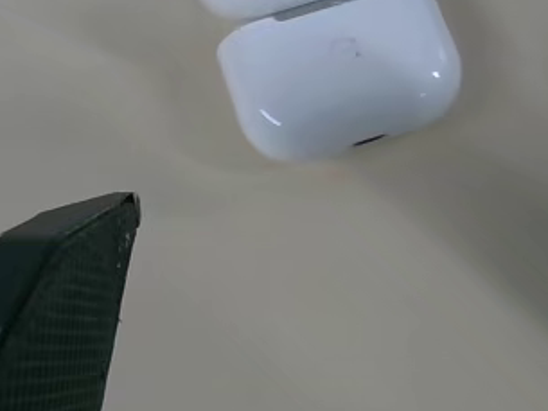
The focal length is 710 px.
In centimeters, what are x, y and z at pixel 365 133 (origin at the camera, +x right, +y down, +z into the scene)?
(2.0, -1.6, 15.7)

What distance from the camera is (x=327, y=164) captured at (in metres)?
0.16

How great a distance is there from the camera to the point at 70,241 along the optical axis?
0.08 metres

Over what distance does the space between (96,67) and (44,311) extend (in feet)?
0.39

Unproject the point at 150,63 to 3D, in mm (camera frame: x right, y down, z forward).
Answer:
(-31, -35, 176)

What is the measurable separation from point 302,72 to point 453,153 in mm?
40

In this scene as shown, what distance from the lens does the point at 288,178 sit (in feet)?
0.53

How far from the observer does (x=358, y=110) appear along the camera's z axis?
155mm

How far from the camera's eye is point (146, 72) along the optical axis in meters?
0.17

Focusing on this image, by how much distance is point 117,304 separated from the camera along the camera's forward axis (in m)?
0.10

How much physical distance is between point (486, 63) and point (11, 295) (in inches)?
5.19

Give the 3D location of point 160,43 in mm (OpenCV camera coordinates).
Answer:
(-28, -41, 177)

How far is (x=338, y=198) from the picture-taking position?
16.0cm

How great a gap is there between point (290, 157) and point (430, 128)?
0.112 feet

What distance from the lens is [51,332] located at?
72mm

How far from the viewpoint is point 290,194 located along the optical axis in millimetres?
161
